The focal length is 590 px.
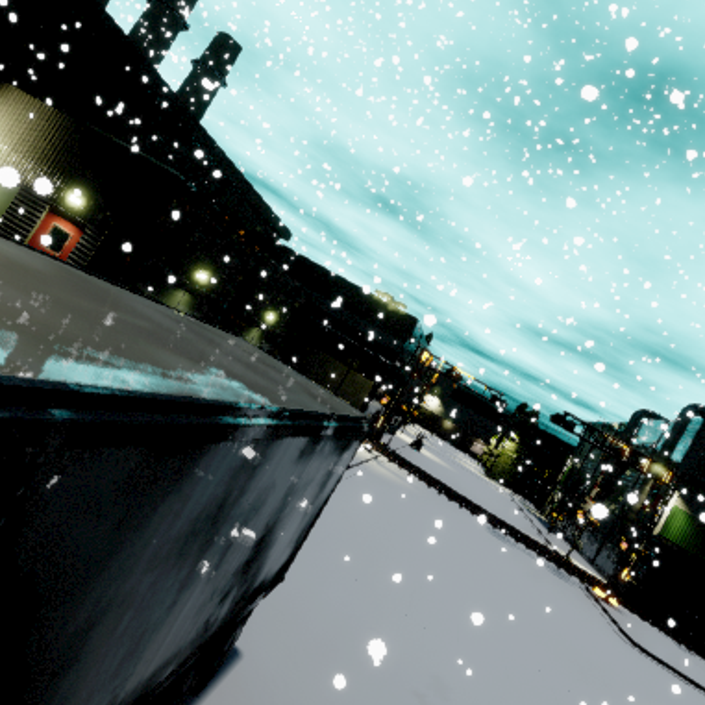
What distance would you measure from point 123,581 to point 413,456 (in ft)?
195

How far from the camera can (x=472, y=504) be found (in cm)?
4795

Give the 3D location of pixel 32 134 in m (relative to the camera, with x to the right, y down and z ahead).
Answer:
(-9.69, -6.61, 17.22)

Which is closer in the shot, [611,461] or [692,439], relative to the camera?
[692,439]

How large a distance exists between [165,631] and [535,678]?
14.9 m

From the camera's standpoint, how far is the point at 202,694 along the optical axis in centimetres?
788

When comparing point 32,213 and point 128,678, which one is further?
point 32,213

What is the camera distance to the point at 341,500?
75.8 feet

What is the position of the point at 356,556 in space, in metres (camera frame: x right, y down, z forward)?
(0.08, 5.77, 17.43)

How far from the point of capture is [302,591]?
12.8m

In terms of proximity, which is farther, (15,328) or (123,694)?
(123,694)

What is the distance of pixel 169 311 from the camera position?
22.6 feet

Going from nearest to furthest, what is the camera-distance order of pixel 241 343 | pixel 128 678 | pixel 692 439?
pixel 128 678
pixel 241 343
pixel 692 439

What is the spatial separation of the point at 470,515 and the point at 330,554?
1057 inches

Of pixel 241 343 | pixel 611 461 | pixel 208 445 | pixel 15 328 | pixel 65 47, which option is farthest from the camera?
pixel 611 461

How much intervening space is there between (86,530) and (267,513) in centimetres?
330

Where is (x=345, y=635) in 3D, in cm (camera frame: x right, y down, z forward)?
(-16, 551, 1204)

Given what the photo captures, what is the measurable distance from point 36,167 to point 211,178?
15865 mm

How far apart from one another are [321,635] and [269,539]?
5867mm

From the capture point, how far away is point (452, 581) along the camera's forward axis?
21.1m

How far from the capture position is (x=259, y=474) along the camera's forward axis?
15.4 feet

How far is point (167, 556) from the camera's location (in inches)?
146

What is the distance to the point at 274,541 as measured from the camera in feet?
22.7
